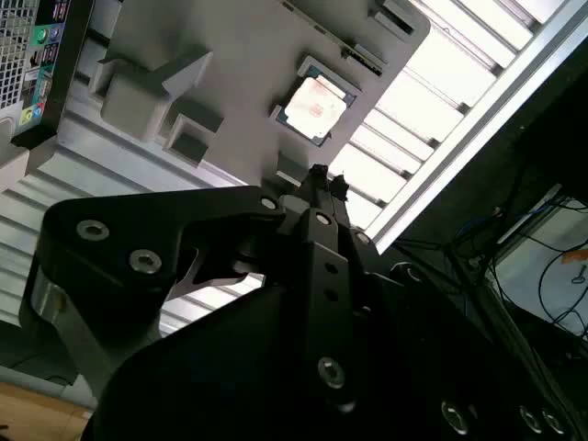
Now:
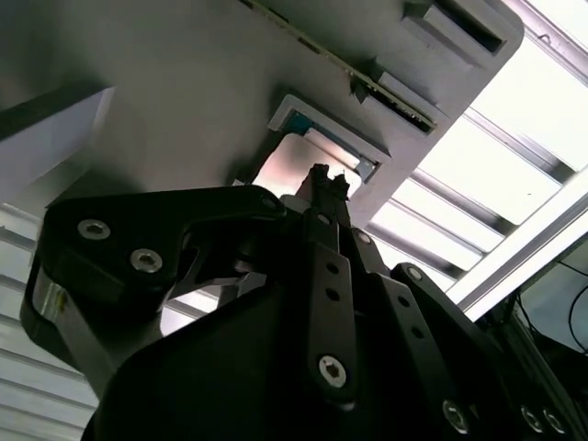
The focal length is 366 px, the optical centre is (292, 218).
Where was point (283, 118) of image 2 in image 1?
[305, 69]
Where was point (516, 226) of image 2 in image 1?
[440, 143]
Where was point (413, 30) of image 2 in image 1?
[373, 23]
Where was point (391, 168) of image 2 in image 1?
[363, 100]
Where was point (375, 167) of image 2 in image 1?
[354, 98]
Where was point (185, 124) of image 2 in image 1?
[249, 72]
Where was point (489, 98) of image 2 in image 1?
[417, 62]
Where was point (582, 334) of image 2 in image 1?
[551, 305]
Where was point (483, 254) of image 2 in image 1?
[421, 162]
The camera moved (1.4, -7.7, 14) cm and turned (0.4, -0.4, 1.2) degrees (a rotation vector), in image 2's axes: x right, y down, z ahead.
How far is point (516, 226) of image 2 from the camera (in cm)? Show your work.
In image 1: (440, 143)
Lens distortion: small
Without the rotation = (440, 143) rotated by (-0.4, 0.4, -1.2) degrees = (441, 142)
Parallax in y = 142 - 226 = -84 px
Pixels from centre = 142 - 218 = -76 px
Depth = (focal length * move down - pixels from centre * move ahead) / parallax = (366 * (-7.7) - (-76) * 14) / (-84) = (-2818.2 - (-1064)) / (-84) = -1754.2 / (-84) = 20.9 cm
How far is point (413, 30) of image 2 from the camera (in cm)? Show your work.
In image 1: (373, 23)
Lens distortion: small
Without the rotation = (373, 23) rotated by (-0.4, 0.4, -1.2) degrees = (371, 24)
Parallax in x = 371 - 413 = -42 px
Pixels from centre = 371 - 292 = 79 px
Depth = (focal length * move right - pixels from centre * move ahead) / parallax = (366 * 1.4 - 79 * 14) / (-42) = (512.4 - 1106) / (-42) = -593.6 / (-42) = 14.1 cm
